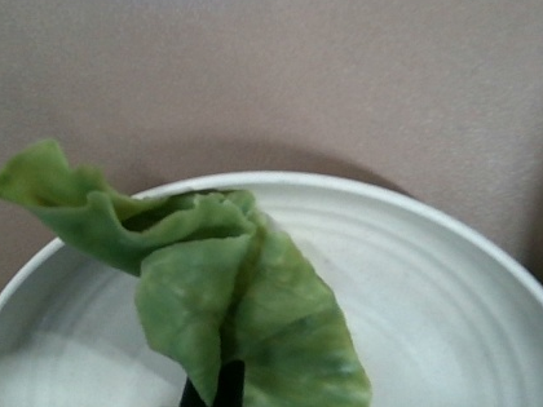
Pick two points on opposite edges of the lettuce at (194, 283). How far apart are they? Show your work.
True size: about 4.4 cm
Edges: (145, 333), (263, 214)
Size in the image = sqrt((263 - 145)^2 + (333 - 214)^2) = 168 px
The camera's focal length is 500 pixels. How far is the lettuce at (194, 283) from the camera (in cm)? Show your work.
Depth = focal length * true size / size in the image = 500 * 4.4 / 168 = 13.1 cm
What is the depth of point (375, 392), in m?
0.163
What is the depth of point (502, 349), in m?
0.148
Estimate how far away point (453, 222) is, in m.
0.129
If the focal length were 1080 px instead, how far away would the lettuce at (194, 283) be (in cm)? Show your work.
Depth = focal length * true size / size in the image = 1080 * 4.4 / 168 = 28.3 cm
